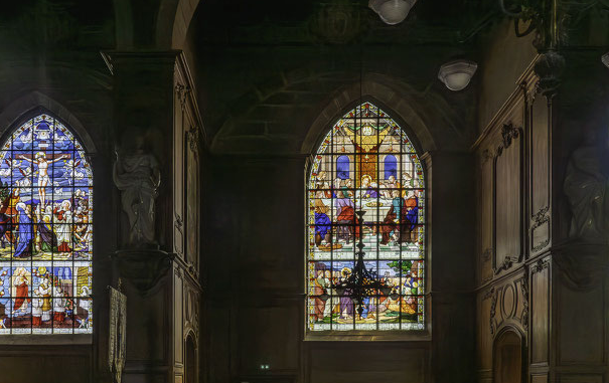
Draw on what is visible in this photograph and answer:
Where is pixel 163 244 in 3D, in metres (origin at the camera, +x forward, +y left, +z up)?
(11.29, 1.73, -0.66)

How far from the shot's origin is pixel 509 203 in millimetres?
14558

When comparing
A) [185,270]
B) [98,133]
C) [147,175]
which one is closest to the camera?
[147,175]

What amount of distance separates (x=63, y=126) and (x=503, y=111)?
797 centimetres

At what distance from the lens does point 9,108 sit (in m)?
16.7

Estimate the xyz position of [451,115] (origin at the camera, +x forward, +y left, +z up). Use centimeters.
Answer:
(1766, -279, 146)

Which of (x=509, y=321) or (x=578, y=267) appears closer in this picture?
(x=578, y=267)

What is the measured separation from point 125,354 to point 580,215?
5.77m

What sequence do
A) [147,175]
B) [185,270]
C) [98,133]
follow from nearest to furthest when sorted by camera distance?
[147,175]
[185,270]
[98,133]

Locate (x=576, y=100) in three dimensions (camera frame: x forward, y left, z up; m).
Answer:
(11.71, -3.40, 1.15)

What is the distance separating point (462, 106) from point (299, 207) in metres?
3.66

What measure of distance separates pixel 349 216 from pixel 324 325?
6.98ft

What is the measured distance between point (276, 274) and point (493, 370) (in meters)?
4.27

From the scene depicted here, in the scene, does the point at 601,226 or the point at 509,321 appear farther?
the point at 509,321

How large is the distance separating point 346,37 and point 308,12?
2.87 feet

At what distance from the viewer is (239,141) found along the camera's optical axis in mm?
17445

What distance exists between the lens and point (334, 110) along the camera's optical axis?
17.7 meters

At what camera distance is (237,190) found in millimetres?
17370

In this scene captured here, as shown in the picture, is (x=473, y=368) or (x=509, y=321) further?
(x=473, y=368)

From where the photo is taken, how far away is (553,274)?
11.5m

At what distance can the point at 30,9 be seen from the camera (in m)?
16.6

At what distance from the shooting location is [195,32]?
1651cm

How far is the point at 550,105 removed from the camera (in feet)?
38.7
